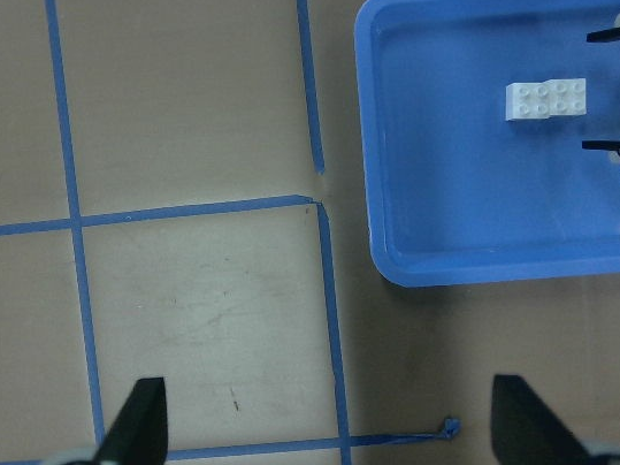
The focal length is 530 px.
Q: you're the gripper. is the tray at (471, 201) less than 0.2 metres from your fingertips? True or false?
A: False.
Q: how should the end effector move to reach the blocks, relative to itself
Round it. Use a full sentence.
A: Using the gripper's own axes, the move from the fingertips to the blocks is 0.21 metres right, 0.10 metres up and 0.33 metres forward.
